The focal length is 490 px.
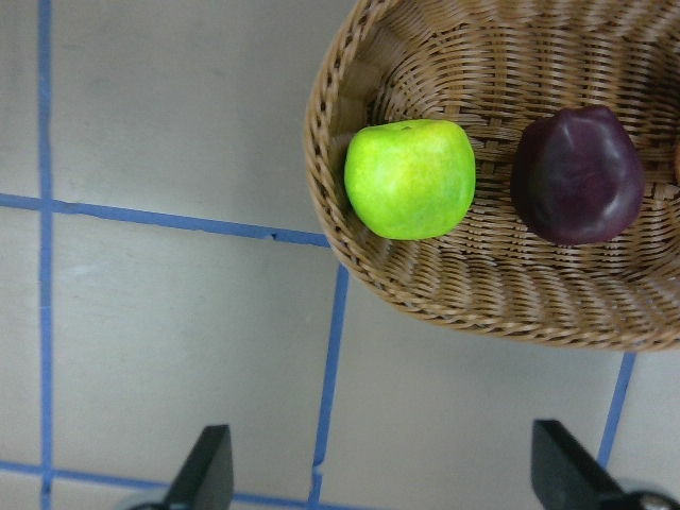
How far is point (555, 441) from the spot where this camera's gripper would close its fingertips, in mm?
54

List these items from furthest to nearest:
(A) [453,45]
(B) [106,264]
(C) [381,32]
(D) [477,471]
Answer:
1. (D) [477,471]
2. (B) [106,264]
3. (A) [453,45]
4. (C) [381,32]

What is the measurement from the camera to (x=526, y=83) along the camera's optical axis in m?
0.359

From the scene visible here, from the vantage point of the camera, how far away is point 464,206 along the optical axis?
0.311 metres

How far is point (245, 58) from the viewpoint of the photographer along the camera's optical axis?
37.2 cm

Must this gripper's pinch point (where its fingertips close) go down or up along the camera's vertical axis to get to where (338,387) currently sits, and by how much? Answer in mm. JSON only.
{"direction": "down", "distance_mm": 56}

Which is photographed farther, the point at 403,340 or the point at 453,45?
the point at 403,340

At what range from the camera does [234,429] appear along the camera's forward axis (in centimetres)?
43.6

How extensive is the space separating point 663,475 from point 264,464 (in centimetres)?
35.4

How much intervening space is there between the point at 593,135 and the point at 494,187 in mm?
83

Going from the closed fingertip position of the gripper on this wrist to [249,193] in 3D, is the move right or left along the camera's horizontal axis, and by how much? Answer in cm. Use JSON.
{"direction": "left", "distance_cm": 8.6}

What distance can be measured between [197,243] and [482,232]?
0.227m

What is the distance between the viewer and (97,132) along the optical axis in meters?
0.387

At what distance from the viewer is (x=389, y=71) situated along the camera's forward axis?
341 mm

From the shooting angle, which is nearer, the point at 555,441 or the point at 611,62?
the point at 555,441

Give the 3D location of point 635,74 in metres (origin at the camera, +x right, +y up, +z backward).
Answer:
(0.212, 0.130, -0.355)

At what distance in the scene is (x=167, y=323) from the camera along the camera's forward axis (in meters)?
0.417

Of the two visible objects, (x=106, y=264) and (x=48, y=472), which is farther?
(x=48, y=472)

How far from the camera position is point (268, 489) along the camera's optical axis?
1.466ft

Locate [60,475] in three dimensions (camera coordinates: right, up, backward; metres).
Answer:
(-0.259, -0.202, -0.451)

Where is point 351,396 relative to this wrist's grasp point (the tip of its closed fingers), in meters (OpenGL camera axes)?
(-0.004, -0.065, -0.266)

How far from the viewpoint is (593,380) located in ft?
1.368

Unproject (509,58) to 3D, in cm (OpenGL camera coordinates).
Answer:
(12.0, 14.1, -35.4)

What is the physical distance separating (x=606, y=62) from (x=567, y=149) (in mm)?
97

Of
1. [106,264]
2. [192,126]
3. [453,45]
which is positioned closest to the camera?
[453,45]

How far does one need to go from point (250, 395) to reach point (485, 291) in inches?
8.65

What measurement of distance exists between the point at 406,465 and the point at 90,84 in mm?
409
